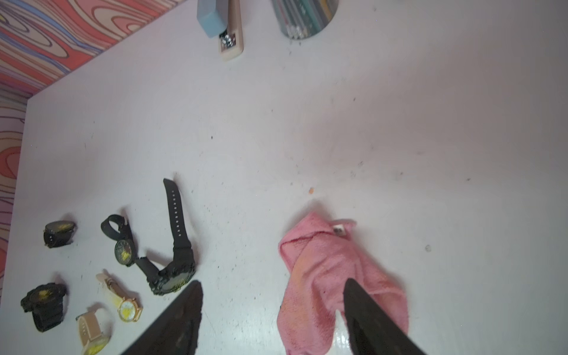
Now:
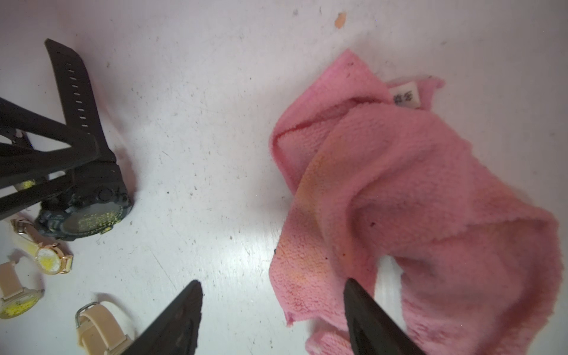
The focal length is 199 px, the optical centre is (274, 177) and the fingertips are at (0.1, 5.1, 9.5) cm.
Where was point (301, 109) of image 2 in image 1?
[292, 234]
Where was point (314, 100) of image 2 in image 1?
[297, 231]
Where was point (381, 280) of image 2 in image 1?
[337, 325]
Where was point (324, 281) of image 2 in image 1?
[307, 327]
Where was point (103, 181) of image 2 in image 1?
[186, 259]
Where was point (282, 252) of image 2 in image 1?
[284, 308]
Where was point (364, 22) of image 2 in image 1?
[322, 193]
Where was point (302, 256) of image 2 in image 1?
[295, 310]
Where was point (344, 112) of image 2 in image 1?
[311, 236]
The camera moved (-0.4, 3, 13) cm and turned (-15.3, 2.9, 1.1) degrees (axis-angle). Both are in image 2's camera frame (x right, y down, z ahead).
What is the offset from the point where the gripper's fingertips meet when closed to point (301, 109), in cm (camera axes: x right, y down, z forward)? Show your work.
In image 1: (292, 234)
Lens distortion: small, but non-square pixels can throw off triangulation
Depth by eye ~ 11.0 cm
Right of the camera ~ 1.5 cm
Down from the camera ~ -3.5 cm
Offset = (right, down, depth) - fingertips = (1.5, -3.5, 11.0) - (0.1, 5.1, 9.5) = (1.4, -8.6, 1.5) cm
Is that point where the fingertips would close? no
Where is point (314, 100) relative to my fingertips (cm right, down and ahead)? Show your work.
In image 1: (297, 231)
Lens distortion: small, but non-square pixels can throw off triangulation
Depth by eye ~ 10.6 cm
Right of the camera ~ 2.1 cm
Down from the camera ~ -3.8 cm
Offset = (right, down, depth) - fingertips = (2.1, -3.8, 10.6) - (0.1, 5.1, 9.5) = (2.0, -8.9, 1.1) cm
Is that point where the fingertips would close? no
